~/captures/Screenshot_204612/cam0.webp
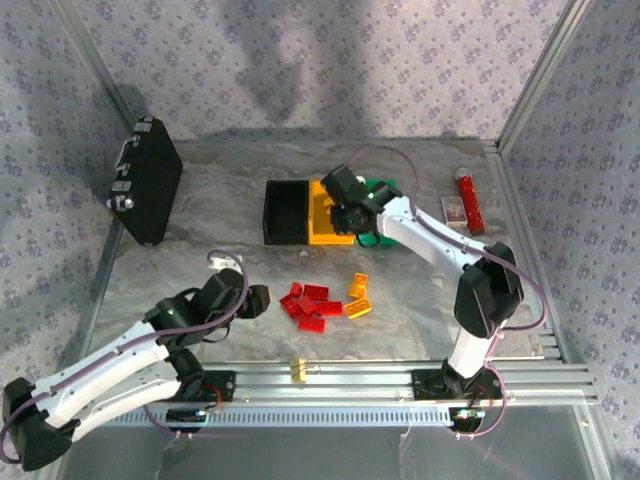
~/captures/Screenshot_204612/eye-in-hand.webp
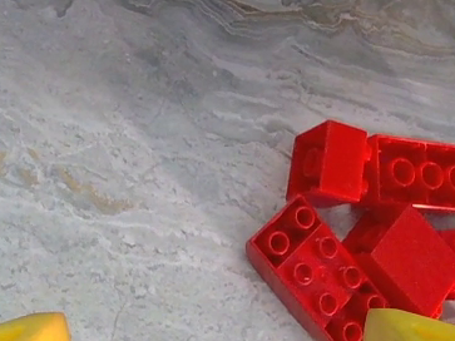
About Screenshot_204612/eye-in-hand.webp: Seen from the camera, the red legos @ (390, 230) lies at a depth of twenty centimetres.
